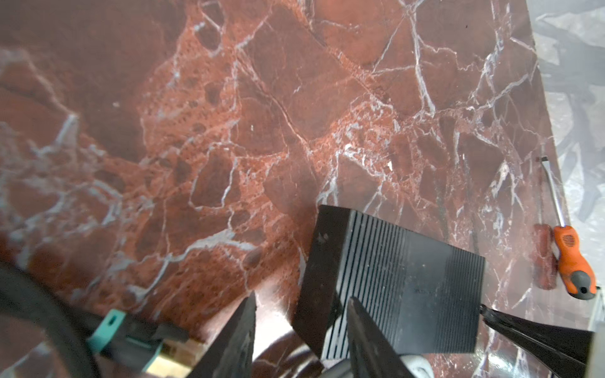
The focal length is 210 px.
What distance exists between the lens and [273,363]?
0.369ft

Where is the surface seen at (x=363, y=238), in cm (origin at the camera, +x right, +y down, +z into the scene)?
(3.2, 2.4, 10.8)

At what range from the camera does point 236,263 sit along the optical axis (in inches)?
4.13

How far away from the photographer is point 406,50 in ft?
0.550

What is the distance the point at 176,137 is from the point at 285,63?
0.070 meters

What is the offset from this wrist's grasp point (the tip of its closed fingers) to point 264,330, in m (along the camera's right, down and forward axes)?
(-0.018, 0.018, 0.017)

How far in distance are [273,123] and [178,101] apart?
0.147 feet

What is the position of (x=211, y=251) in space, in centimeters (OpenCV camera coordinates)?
(-4.2, 2.8, 10.0)

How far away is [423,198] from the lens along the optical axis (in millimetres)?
174

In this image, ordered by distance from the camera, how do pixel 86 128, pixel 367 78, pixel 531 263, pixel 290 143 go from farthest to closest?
pixel 531 263 > pixel 367 78 > pixel 290 143 > pixel 86 128

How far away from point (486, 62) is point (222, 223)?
0.305 m

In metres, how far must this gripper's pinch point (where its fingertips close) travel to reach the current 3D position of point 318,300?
0.015

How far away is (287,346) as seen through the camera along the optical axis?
0.116 meters

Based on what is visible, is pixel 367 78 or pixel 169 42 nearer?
pixel 169 42

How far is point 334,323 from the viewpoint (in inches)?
3.88

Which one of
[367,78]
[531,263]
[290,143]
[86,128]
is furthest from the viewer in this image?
[531,263]

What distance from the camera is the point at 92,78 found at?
0.082 m

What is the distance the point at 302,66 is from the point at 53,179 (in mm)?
120

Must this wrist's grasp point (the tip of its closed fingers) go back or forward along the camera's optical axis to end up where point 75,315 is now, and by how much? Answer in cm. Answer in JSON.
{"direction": "back", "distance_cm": 2.2}

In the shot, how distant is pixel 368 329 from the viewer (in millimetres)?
72

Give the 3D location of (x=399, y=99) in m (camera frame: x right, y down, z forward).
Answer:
(0.075, -0.064, 0.163)

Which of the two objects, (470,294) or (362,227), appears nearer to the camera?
(362,227)

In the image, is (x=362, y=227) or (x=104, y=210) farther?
(x=362, y=227)

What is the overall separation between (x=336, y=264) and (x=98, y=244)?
99 mm

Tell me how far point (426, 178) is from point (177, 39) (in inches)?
7.35

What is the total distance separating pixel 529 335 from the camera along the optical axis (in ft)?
0.550

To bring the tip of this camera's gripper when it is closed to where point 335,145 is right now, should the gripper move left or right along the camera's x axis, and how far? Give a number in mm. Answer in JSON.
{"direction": "right", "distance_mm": 22}
